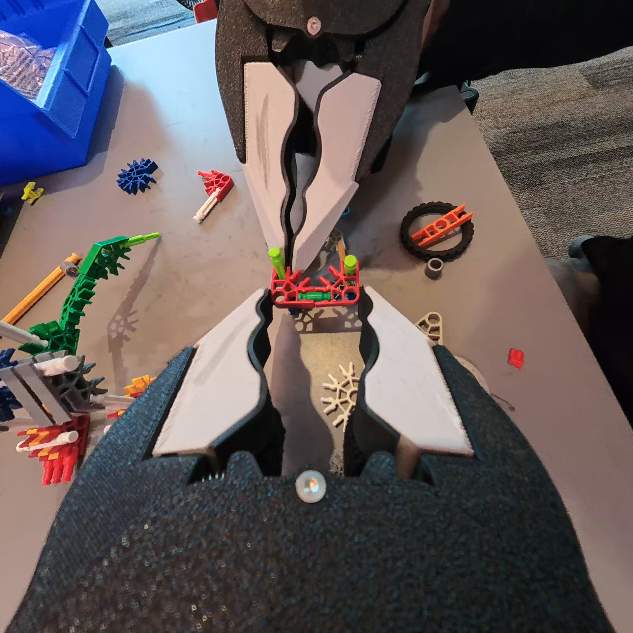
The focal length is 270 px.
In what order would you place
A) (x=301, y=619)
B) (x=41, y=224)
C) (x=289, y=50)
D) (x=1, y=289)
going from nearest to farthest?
(x=301, y=619)
(x=289, y=50)
(x=1, y=289)
(x=41, y=224)

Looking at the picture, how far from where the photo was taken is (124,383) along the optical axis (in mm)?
173

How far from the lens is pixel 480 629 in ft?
0.119

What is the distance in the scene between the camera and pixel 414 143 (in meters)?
0.212

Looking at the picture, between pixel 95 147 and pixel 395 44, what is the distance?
311mm

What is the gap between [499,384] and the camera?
142mm

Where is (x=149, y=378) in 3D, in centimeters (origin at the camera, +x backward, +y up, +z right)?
(-16.4, -3.8, -10.3)

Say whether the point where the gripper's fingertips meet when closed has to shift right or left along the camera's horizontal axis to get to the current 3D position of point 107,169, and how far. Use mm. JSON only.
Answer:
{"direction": "left", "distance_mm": 202}

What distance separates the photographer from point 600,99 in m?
1.099

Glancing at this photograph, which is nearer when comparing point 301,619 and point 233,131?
point 301,619

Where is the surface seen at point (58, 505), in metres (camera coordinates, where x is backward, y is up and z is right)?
(-0.152, -0.108, -0.147)

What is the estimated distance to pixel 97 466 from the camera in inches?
2.29

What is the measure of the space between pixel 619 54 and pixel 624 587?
2.040 meters

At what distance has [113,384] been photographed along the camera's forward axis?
174 millimetres

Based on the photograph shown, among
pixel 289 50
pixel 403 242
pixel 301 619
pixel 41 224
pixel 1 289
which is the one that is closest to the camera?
pixel 301 619

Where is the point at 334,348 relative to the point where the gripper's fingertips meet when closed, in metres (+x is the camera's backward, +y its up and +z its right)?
(-0.010, -0.035, 0.011)

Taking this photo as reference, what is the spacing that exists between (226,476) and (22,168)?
1.227 ft

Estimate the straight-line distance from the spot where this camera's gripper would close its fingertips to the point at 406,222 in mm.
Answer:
82

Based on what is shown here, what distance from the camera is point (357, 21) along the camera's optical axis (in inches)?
4.20

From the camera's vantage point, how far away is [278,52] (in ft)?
0.382

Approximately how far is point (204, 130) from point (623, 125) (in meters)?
1.627

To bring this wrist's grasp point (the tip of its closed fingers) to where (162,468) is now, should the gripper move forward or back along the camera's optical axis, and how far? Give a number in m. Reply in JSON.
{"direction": "back", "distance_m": 0.094}

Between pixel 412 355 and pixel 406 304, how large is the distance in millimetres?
83

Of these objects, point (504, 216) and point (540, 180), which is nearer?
point (504, 216)

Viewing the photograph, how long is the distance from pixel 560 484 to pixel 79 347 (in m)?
0.293

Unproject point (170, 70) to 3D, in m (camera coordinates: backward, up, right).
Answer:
(-0.305, 0.282, -0.167)

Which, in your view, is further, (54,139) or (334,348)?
(54,139)
